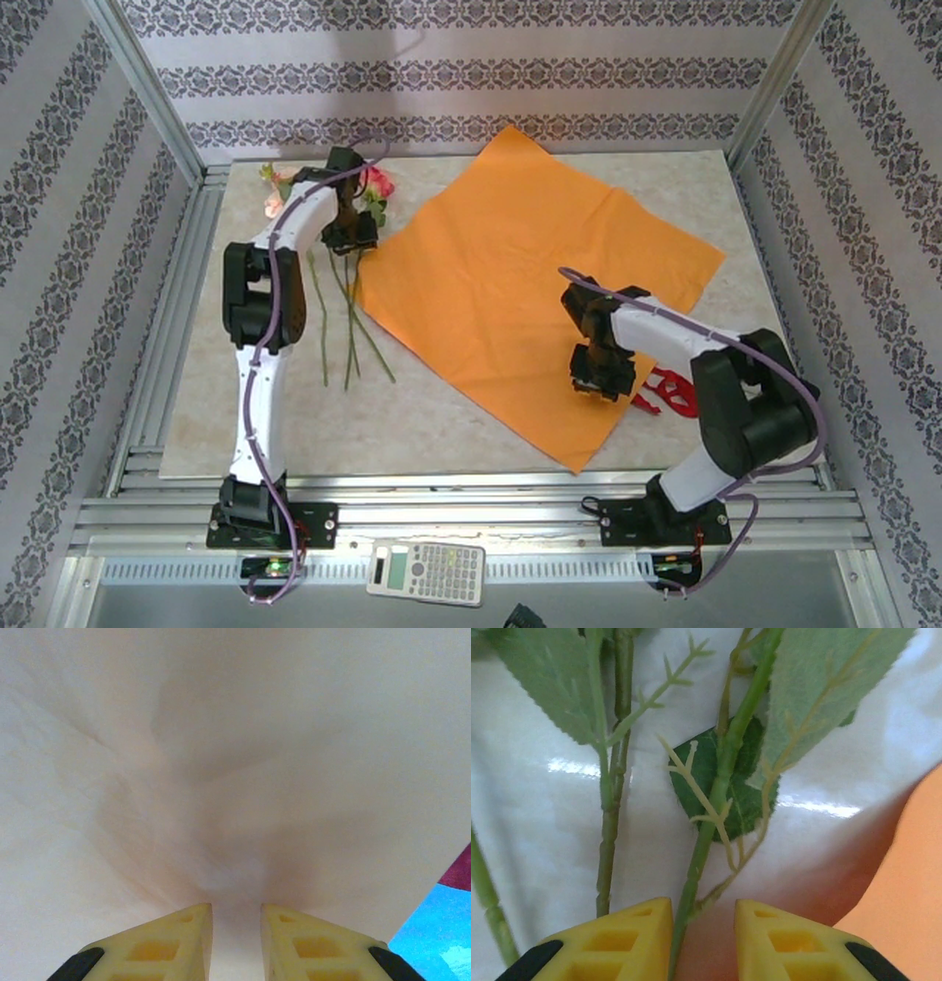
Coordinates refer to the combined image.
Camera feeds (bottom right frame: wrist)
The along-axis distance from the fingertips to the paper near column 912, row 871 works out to 2.2 centimetres.
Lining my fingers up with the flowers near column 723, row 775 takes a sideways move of 0.6 centimetres right.
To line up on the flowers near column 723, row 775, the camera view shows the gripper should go up.
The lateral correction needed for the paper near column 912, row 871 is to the right.
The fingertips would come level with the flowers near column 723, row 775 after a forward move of 1.7 centimetres.
